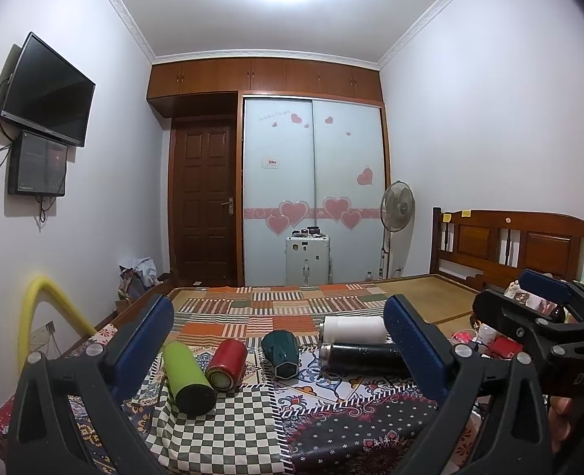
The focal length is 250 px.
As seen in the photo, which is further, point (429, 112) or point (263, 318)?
point (429, 112)

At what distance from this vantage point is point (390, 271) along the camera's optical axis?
8.031 feet

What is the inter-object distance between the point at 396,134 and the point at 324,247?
4.521 feet

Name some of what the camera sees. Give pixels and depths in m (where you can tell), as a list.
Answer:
- yellow tube (26, 308)
- wooden headboard (513, 243)
- patterned cloth (238, 424): 0.289 m

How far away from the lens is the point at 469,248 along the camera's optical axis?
137.5cm

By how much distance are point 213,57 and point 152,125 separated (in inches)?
39.67

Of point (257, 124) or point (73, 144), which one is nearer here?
point (73, 144)

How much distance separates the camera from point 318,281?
2.078m

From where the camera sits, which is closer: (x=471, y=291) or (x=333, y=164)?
(x=471, y=291)

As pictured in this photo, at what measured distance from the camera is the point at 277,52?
212.1 centimetres

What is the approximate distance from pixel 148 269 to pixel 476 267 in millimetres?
2446

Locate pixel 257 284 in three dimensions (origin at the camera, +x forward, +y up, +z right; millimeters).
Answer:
(2418, -457, -328)

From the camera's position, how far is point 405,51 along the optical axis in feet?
5.709

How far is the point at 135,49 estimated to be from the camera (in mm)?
1492

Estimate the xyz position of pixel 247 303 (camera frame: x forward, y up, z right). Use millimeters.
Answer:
(1309, -354, -234)

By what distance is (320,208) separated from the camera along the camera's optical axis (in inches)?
95.14

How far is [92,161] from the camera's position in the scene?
1.280 metres

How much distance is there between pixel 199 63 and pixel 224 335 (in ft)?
8.420
